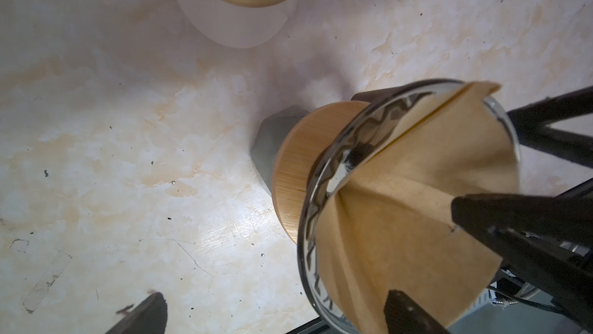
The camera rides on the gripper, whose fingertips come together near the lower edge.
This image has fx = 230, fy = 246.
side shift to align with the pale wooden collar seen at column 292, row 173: Right by 1.3 centimeters
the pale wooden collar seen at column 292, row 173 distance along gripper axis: 6.5 centimeters
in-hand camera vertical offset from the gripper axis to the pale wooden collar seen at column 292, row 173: Up by 2.7 centimeters
